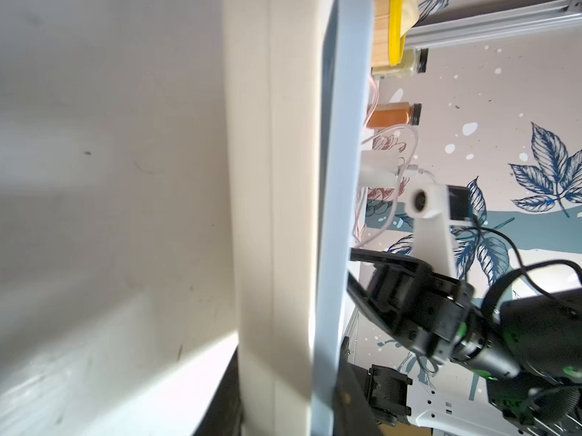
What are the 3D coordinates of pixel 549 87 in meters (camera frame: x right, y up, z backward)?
(0.606, 0.287, -0.598)

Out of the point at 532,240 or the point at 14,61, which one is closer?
the point at 14,61

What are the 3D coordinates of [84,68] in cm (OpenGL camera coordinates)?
(-6.6, 4.5, -7.5)

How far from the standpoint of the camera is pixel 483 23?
0.61m

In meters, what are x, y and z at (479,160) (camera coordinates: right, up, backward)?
(0.499, 0.144, -0.673)

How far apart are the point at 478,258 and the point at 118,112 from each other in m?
0.86

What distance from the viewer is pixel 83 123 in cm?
7.6

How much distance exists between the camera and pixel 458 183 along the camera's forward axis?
700mm

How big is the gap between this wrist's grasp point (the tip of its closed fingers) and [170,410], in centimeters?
8.1

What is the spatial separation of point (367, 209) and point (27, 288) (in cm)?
81.1

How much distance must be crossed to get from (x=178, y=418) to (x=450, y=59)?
87.8cm

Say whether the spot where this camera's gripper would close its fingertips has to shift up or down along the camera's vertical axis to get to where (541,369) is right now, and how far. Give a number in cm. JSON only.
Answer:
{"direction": "down", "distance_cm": 6.3}

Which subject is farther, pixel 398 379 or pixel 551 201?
pixel 551 201

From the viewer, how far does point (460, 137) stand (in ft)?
2.24

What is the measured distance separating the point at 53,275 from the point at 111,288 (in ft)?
0.07

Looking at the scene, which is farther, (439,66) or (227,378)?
(439,66)

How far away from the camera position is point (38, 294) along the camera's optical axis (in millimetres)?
72

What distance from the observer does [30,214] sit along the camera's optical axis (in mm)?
68

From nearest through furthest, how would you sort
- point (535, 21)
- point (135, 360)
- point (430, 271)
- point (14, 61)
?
point (14, 61)
point (135, 360)
point (430, 271)
point (535, 21)

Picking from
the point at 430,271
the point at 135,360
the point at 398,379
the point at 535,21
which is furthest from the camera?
the point at 535,21

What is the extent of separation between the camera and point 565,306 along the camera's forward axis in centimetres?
19.5

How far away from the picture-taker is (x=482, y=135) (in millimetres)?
662

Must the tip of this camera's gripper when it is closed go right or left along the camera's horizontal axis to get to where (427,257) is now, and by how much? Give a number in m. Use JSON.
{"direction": "right", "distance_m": 0.132}

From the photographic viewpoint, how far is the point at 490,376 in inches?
9.56

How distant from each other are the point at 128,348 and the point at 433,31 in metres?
0.88

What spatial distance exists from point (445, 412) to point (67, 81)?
62.8 cm

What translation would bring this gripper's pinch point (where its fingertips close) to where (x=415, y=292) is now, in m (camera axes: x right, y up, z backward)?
(0.109, -0.010, -0.118)
